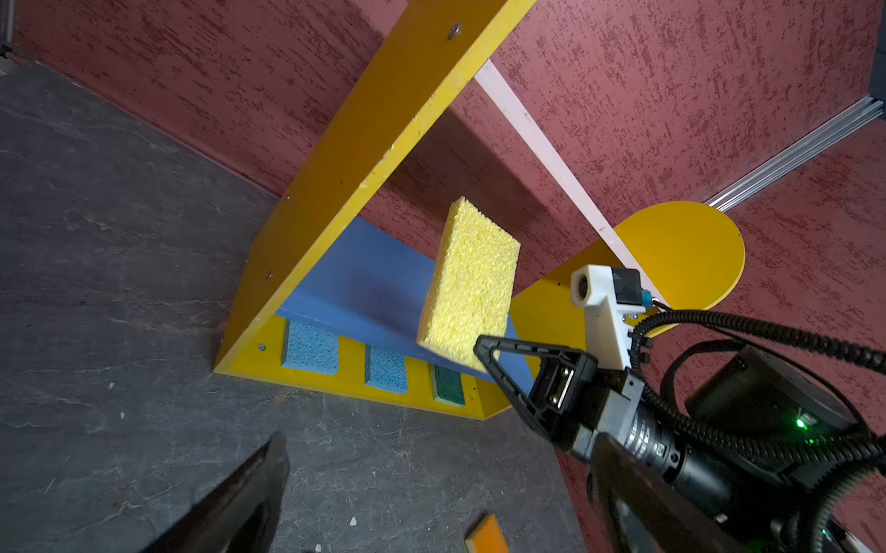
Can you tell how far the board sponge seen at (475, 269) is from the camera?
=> 255 millimeters.
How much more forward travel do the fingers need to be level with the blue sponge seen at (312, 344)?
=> 294 millimeters.
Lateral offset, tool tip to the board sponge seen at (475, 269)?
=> Right: 32 millimeters.
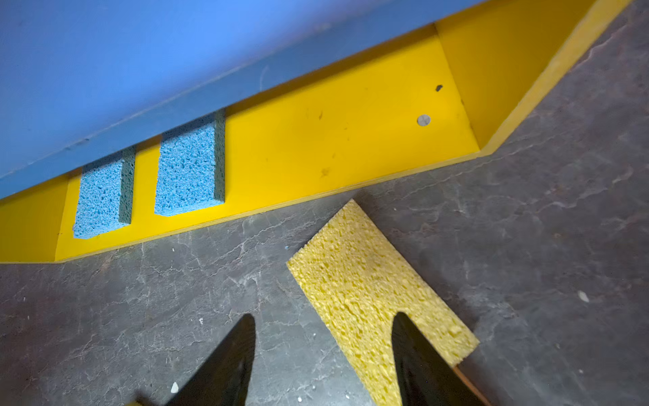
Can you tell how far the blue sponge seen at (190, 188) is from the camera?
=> 225 millimeters.
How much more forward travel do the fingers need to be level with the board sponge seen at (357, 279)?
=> 63 millimeters.
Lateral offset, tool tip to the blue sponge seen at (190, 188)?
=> Left: 125 millimeters.
